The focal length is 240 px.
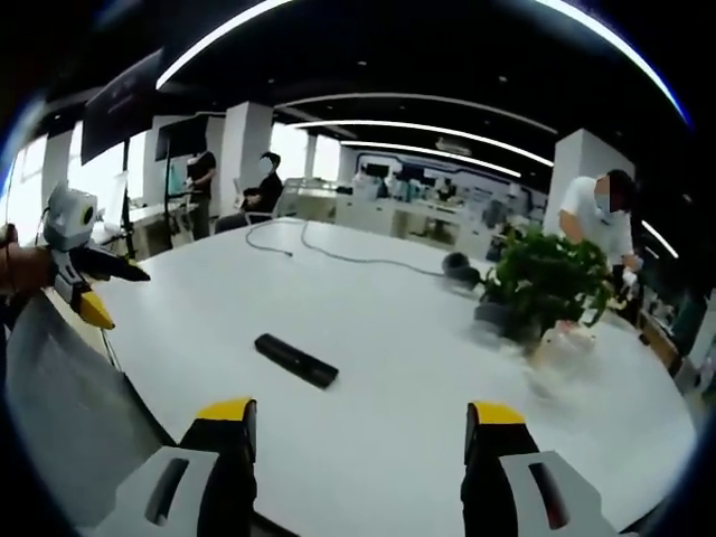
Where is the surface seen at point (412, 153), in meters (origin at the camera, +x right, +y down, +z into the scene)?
(1.356, -3.324, 5.072)

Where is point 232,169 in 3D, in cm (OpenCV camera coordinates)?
(-201.5, -190.7, 307.0)

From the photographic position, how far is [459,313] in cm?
55.5

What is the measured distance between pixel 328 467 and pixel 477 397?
250mm

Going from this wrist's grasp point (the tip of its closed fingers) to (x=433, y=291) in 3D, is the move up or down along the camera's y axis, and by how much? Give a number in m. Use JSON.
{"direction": "up", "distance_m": 0.045}

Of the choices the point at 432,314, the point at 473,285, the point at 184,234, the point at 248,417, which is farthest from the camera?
the point at 184,234

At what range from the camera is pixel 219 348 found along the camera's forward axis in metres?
0.34

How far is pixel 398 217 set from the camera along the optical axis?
9.486 feet

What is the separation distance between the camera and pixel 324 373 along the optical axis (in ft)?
1.07

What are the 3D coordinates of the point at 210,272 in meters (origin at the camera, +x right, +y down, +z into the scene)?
(-0.423, -0.045, 0.588)

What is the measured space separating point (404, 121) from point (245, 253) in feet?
15.63

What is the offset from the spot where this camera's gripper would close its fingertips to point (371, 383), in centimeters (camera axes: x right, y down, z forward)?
(1.0, 8.8, 20.8)

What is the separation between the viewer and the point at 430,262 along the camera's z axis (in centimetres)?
89.5

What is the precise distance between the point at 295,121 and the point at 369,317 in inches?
217.60

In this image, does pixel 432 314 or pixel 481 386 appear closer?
pixel 481 386

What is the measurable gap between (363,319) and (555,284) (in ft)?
1.44

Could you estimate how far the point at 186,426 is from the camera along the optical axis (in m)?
0.20

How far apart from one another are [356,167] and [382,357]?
5980mm

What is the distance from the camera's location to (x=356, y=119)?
4.17m

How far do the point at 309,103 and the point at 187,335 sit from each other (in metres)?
4.66

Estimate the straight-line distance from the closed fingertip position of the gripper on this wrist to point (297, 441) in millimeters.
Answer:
185

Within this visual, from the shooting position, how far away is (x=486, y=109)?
232.2cm

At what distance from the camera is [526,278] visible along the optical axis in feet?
1.47

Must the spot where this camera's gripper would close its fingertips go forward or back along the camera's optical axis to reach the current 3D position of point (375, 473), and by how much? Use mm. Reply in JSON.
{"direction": "forward", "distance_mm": 77}

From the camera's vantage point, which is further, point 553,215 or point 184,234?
point 553,215

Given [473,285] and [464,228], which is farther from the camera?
[464,228]

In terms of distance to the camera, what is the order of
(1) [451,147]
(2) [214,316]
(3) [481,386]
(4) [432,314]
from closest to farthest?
(3) [481,386], (2) [214,316], (4) [432,314], (1) [451,147]
